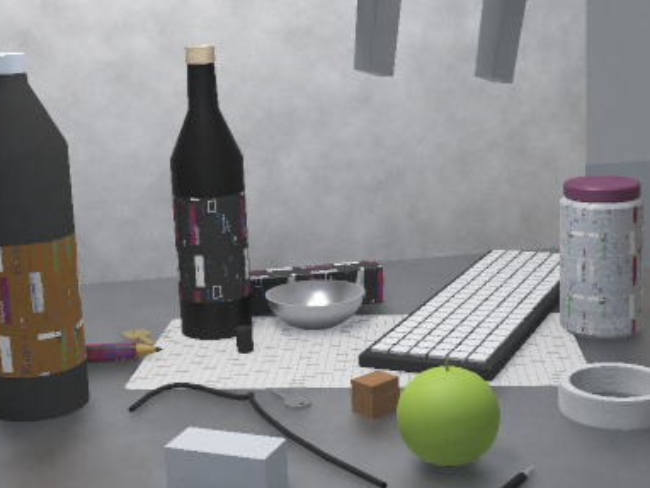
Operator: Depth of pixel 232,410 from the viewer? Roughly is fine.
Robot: 96 cm
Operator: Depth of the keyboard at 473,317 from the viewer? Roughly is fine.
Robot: 114 cm
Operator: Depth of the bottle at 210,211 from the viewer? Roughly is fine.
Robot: 113 cm
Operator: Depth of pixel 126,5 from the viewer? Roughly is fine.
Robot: 143 cm
